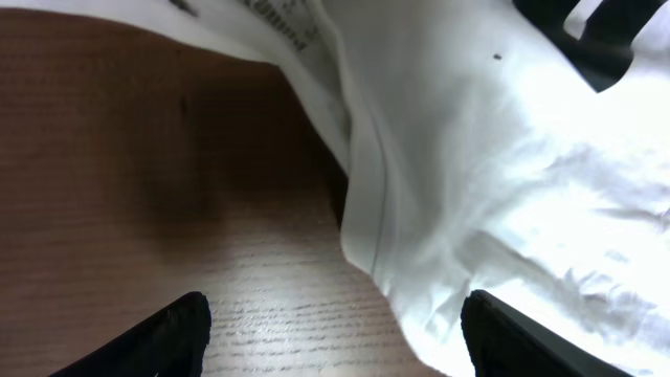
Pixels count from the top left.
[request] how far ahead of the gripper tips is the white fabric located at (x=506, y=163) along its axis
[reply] ~49 millimeters.
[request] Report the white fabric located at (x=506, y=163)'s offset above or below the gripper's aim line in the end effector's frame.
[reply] Up by 24 millimeters.
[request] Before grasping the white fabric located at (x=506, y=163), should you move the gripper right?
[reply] Yep.
